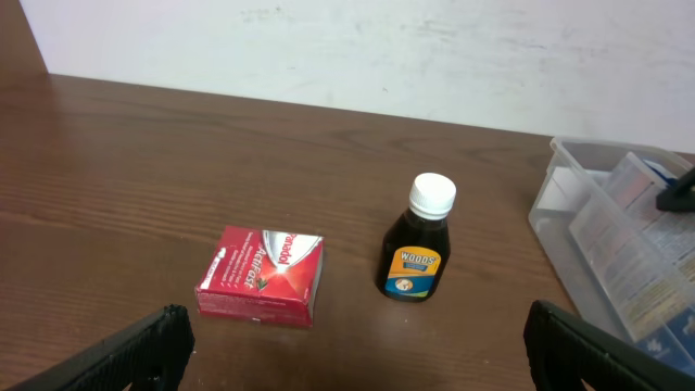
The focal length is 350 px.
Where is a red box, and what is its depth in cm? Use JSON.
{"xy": [258, 282], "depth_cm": 26.1}
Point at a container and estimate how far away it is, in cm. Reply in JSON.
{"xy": [649, 320], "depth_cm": 23.6}
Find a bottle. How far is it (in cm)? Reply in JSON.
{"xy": [416, 250], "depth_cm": 26.2}
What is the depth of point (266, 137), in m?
0.506
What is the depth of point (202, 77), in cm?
59.3
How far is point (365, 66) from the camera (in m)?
0.561
